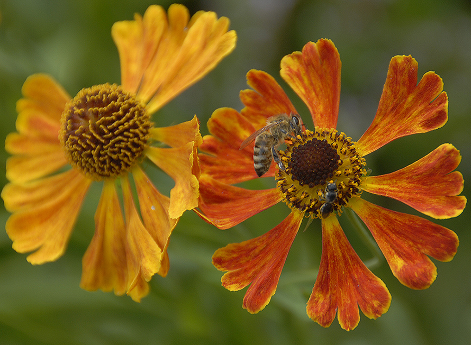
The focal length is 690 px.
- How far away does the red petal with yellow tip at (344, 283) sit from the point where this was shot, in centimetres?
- 10.9 cm
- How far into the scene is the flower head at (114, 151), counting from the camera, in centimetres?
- 12.8 cm
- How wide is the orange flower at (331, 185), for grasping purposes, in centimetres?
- 4.5 cm
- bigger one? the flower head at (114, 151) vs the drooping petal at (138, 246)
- the flower head
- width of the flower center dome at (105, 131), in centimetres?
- 1.7 cm
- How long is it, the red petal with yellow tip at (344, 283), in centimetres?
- 1.7 cm
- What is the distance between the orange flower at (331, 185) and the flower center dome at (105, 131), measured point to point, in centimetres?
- 4.5 cm
